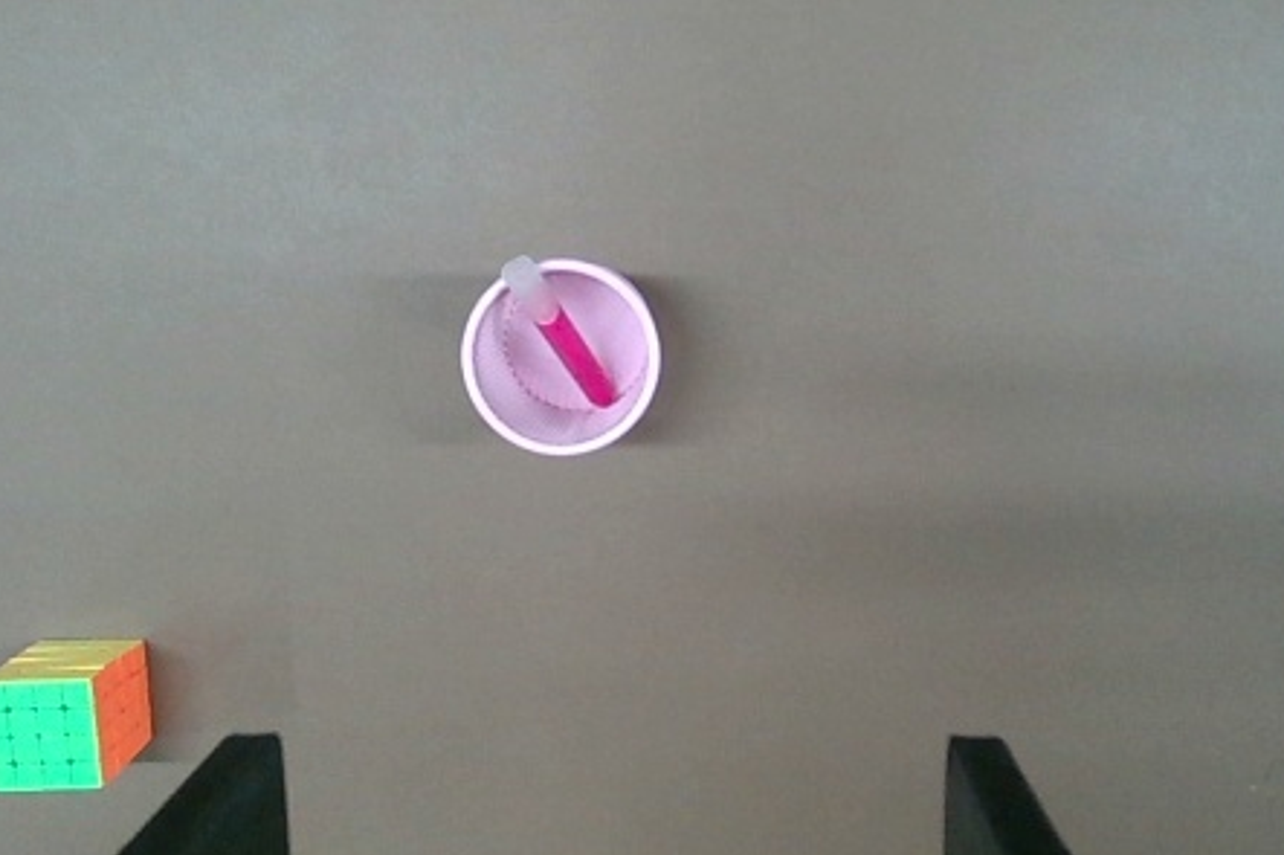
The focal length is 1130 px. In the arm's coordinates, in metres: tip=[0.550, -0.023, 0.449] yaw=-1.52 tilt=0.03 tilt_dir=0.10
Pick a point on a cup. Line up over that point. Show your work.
Cup: pixel (560, 427)
Where the gripper would land: (671, 448)
Gap right in the picture ≈ -0.054 m
Gap up in the picture ≈ 0.018 m
Picture right, in the arm's axes = (cos(yaw), sin(yaw)) = (cos(-1.52), sin(-1.52)) = (0.051, -0.999)
Picture up, in the arm's axes = (-sin(yaw), cos(yaw)) = (0.999, 0.051)
Move = gap right × picture right + gap up × picture up = -0.054 × (0.051, -0.999) + 0.018 × (0.999, 0.051) = (0.015, 0.055) m
New position = tip + move = (0.550, -0.023) + (0.015, 0.055) = (0.565, 0.032) m
Length of the move = √(0.015² + 0.055²) = 0.057 m
Lined up before the move (within 0.02 m)? 0.057 ≥ 0.02, so no
